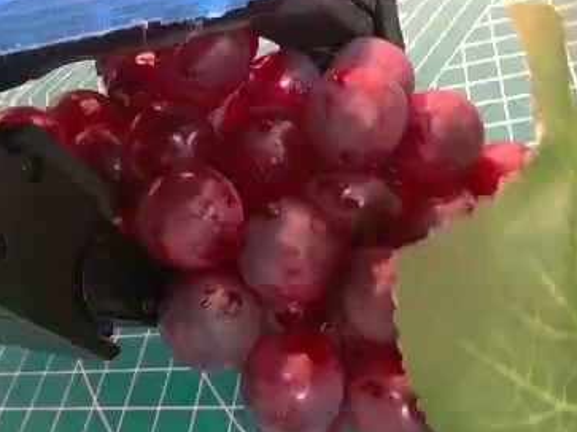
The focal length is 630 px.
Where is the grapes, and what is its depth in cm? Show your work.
Pixel: (291, 229)
Edges: (256, 218), (323, 292)
Apparent size = √((323 − 256)² + (292 − 218)²) = 100 px
Physical size ≈ 1.8 cm
Depth = focal length × physical size ÷ apparent size = 630 × 1.8 ÷ 100 = 11.3 cm
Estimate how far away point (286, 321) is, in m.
0.11
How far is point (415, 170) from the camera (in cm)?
11.8
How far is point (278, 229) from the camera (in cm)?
10.9
